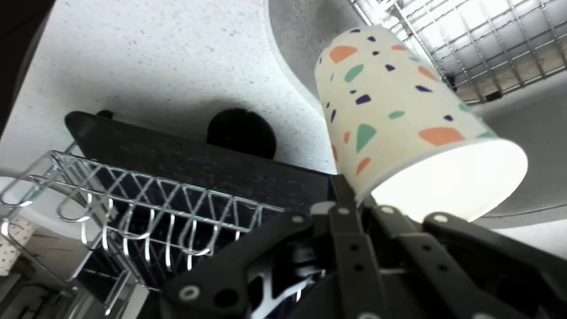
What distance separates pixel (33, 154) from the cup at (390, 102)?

0.579 meters.

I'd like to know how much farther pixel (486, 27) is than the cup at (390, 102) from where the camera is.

0.298 meters.

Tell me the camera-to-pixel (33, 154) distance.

0.517 meters.

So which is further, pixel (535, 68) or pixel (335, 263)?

Pixel (535, 68).

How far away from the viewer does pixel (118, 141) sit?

0.338 meters.

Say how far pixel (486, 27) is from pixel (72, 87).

0.538 meters.

